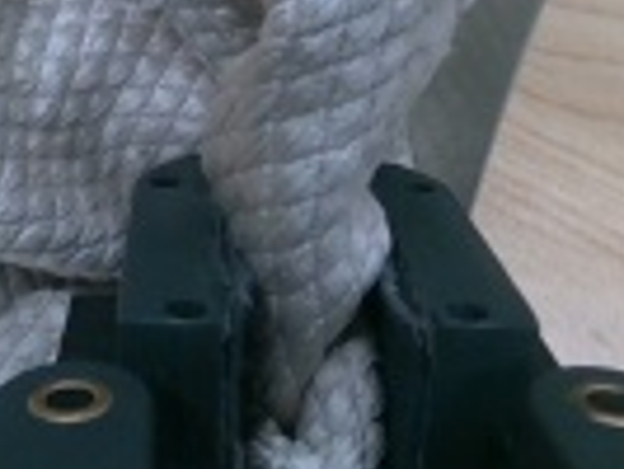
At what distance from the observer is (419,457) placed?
0.261 ft

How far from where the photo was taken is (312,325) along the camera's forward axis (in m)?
0.085

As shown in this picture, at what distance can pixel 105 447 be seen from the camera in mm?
64

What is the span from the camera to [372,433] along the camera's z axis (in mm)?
85

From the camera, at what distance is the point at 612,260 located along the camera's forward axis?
0.135 m

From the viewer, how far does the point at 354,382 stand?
0.086 metres

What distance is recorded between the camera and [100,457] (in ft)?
0.208

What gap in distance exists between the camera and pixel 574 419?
7.0 centimetres
